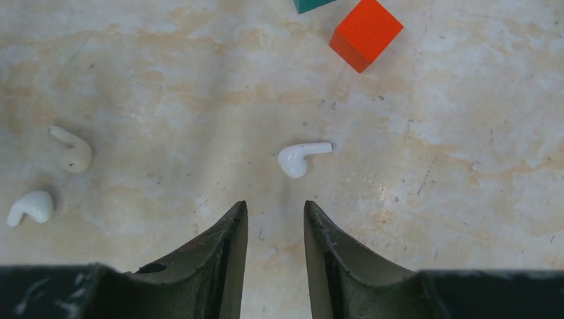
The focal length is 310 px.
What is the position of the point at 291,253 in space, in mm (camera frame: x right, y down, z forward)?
(6, 57, 186)

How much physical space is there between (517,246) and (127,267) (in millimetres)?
239

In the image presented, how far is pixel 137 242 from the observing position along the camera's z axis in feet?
0.61

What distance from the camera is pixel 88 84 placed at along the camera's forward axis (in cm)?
18.2

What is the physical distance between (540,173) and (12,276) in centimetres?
23.7

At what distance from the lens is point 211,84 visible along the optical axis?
0.18 meters

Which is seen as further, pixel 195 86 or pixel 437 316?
pixel 195 86

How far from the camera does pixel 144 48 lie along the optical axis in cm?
18.1

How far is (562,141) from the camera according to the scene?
0.595 ft

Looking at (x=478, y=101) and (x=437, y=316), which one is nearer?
(x=437, y=316)

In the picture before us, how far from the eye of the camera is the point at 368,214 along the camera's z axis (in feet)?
0.61

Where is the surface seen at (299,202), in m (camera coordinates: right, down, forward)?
(0.010, 0.026, 0.185)

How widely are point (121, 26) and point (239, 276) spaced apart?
15.9 centimetres

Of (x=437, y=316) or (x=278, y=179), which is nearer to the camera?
(x=437, y=316)

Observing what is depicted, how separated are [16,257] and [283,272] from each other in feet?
0.54

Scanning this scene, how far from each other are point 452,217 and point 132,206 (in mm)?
193

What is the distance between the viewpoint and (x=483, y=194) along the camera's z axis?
18.3 cm

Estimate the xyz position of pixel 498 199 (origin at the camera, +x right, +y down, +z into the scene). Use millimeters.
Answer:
(131, 24, 183)

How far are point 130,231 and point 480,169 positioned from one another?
214mm

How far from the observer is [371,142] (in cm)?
18.2

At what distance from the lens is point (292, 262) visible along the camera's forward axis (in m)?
0.19
